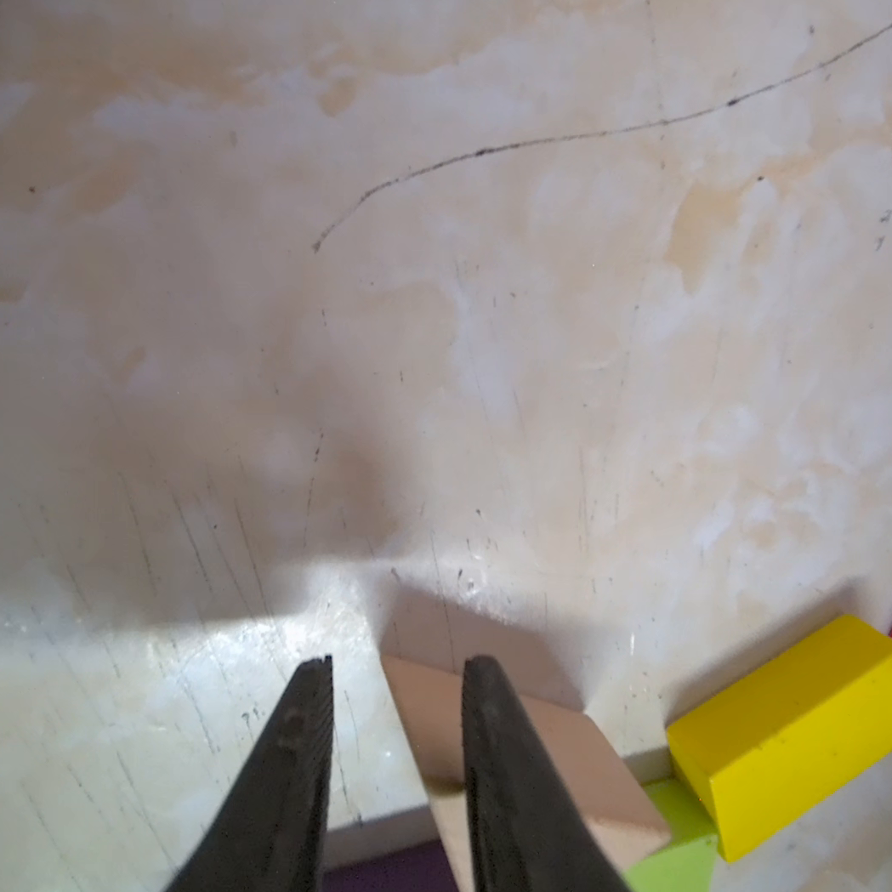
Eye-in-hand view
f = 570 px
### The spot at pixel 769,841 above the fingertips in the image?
no

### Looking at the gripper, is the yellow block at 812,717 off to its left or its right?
right

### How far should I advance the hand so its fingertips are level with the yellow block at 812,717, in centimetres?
approx. 2.5 centimetres

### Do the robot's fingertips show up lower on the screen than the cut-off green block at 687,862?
no

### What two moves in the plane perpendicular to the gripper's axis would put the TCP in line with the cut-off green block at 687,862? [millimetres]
right 71 millimetres; down 70 millimetres

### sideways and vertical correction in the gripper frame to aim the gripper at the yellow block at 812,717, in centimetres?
right 10.2 centimetres; down 4.3 centimetres

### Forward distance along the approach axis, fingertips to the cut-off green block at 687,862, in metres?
approx. 0.009 metres

